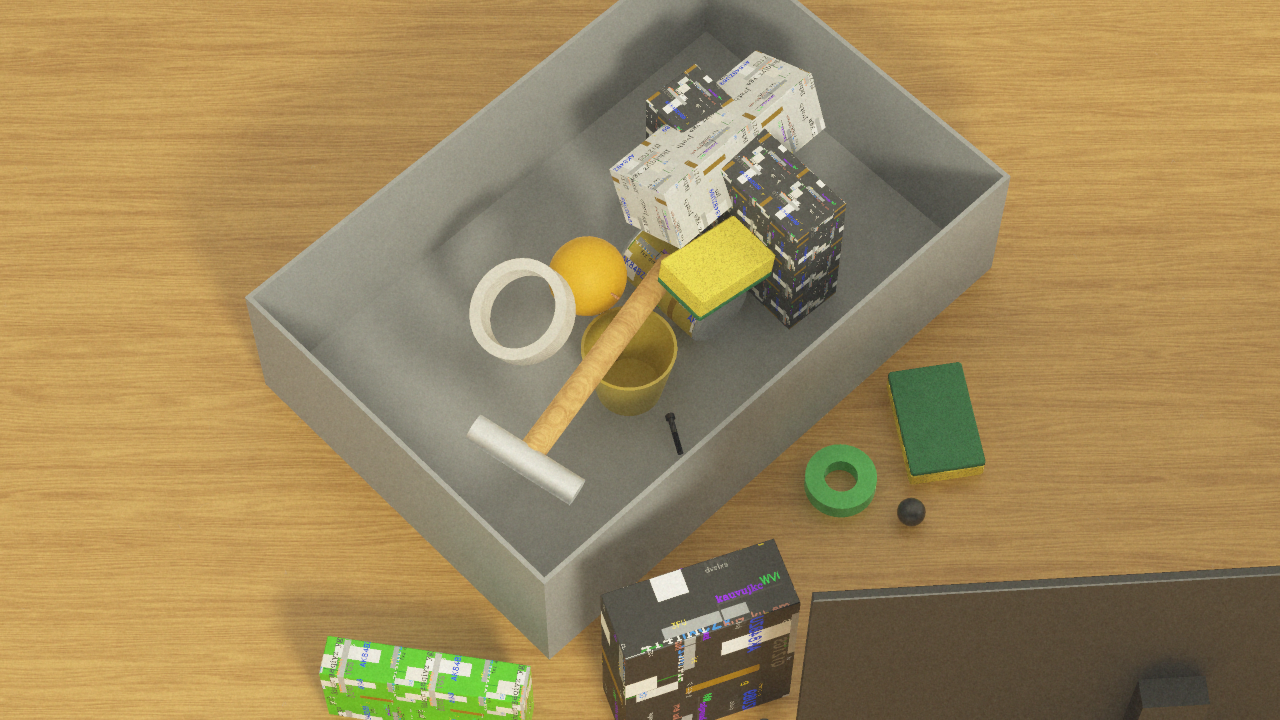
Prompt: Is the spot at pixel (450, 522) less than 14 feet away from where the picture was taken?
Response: Yes

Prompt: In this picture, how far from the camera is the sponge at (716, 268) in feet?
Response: About 9.0 feet.

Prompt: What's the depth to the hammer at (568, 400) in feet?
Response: The camera is 8.7 feet from the hammer at (568, 400).

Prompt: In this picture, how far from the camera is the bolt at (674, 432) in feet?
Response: The camera is 9.2 feet from the bolt at (674, 432).

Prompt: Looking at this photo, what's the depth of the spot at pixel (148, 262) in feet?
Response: About 9.5 feet from the camera.

